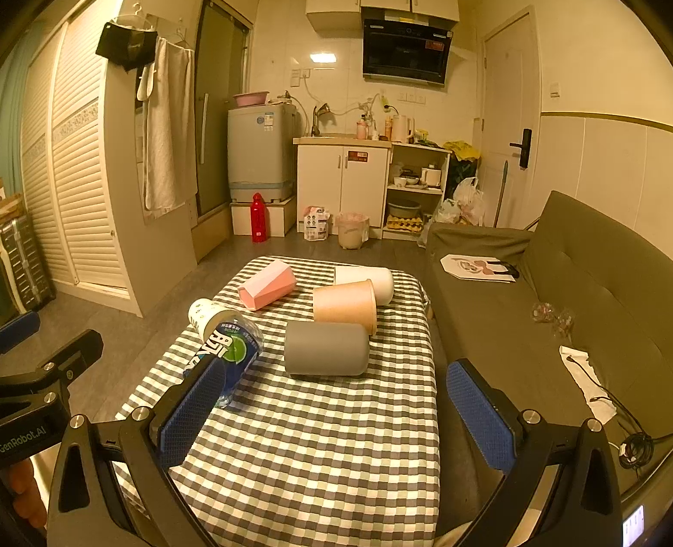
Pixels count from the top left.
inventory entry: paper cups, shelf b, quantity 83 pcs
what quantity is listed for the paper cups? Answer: 83 pcs
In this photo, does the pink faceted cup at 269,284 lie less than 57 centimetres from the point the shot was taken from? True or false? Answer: true
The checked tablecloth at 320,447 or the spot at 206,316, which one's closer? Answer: the checked tablecloth
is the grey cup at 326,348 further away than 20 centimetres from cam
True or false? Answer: true
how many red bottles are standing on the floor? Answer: there's one red bottle on the floor.
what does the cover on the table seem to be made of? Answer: it looks like it's made of fabric.
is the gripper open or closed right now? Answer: it's open
